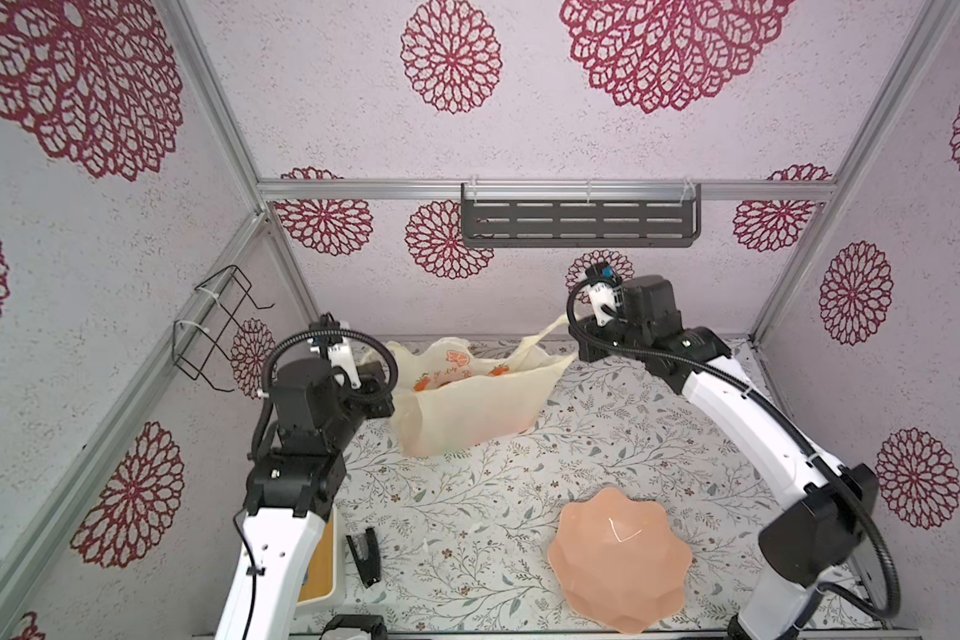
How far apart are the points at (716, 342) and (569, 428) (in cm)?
52.1
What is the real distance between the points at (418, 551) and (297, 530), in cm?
46.9
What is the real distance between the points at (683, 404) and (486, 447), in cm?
48.4
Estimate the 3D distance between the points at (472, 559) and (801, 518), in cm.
59.2
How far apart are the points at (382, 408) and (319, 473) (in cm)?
16.3
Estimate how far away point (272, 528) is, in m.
0.446
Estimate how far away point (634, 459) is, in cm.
101.3
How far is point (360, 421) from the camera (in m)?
0.595
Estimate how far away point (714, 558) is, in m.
0.875
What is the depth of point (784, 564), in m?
0.507
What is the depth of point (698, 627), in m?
0.801
